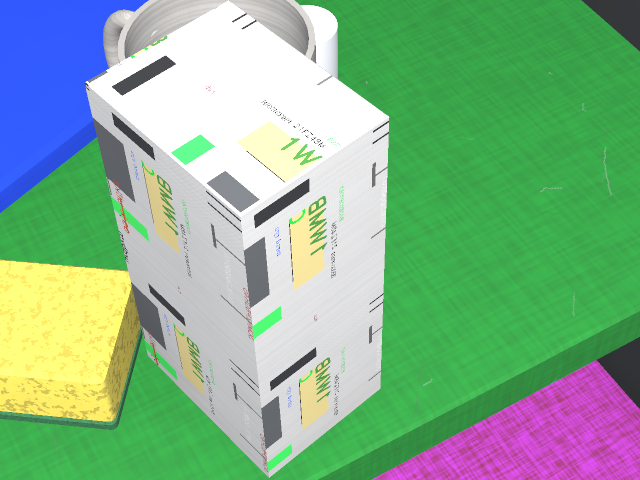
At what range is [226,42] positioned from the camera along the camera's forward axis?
1.444 ft

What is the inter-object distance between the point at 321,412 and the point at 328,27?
9.18 inches

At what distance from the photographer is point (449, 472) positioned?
3.910 feet

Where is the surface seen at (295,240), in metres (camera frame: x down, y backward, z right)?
(0.000, -0.419, -0.009)

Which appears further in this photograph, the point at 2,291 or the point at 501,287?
the point at 501,287

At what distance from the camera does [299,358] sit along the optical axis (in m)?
0.474

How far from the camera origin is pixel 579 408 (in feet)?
4.056

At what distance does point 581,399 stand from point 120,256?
29.88 inches

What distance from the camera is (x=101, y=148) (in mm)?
453

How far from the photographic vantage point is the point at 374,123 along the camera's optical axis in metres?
0.412

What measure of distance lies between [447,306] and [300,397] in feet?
0.373

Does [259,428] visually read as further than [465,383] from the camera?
No

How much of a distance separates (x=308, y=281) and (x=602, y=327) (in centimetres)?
19.0

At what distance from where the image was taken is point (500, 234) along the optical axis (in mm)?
606

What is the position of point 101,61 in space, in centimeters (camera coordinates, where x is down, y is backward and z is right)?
(-10.4, -69.3, -12.7)

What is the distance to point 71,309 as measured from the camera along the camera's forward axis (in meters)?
0.531

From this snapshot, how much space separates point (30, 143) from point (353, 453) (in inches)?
10.19

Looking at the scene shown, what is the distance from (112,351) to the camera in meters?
0.518

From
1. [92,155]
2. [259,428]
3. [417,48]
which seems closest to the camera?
[259,428]

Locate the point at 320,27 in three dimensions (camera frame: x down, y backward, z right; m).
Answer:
(-0.116, -0.651, 0.000)

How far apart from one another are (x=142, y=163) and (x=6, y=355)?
0.137 metres

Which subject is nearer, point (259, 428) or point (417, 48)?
point (259, 428)

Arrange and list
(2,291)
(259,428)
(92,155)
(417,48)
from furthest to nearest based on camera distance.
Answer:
(417,48) > (92,155) > (2,291) > (259,428)
